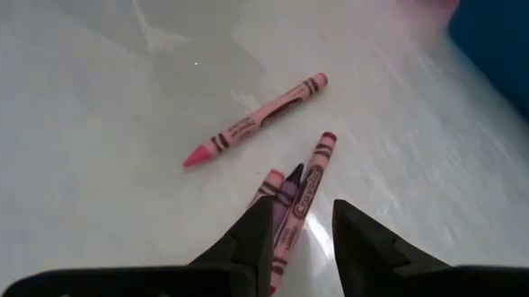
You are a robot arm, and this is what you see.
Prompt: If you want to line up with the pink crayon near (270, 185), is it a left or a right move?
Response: Left

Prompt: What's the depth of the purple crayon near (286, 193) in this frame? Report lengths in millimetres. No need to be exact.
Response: About 156 millimetres

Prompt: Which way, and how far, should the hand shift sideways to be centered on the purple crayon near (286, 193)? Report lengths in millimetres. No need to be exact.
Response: 5 millimetres to the left

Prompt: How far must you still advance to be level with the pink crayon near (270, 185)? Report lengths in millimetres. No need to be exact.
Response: About 46 millimetres

